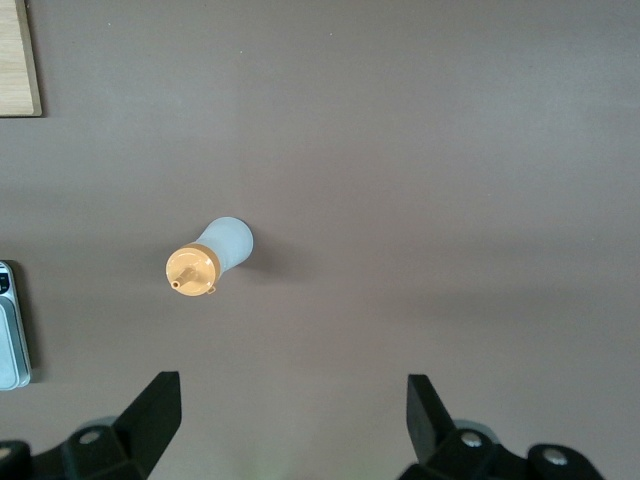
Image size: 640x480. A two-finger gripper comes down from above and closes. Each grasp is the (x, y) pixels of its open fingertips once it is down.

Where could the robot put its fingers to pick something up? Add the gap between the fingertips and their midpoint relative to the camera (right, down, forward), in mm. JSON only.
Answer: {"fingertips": [[177, 238], [222, 290]], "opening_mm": 74, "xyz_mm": [-133, 25, 421]}

